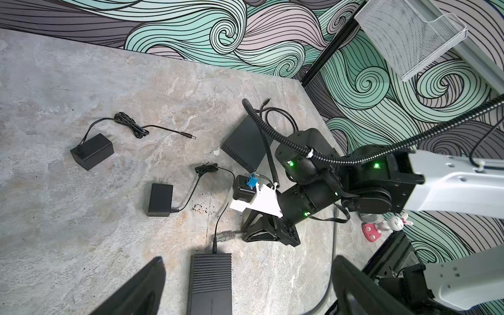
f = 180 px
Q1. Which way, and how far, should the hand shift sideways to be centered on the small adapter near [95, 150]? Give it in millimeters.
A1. Left 244 mm.

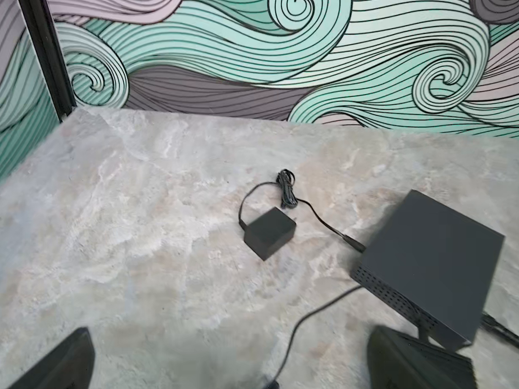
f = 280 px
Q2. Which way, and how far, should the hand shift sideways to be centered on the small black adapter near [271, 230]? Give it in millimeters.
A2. Right 49 mm.

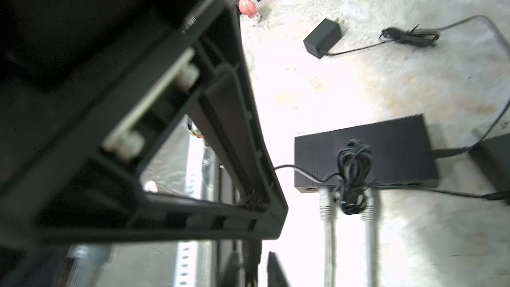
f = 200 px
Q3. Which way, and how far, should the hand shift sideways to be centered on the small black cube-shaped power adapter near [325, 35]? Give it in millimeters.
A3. Right 120 mm.

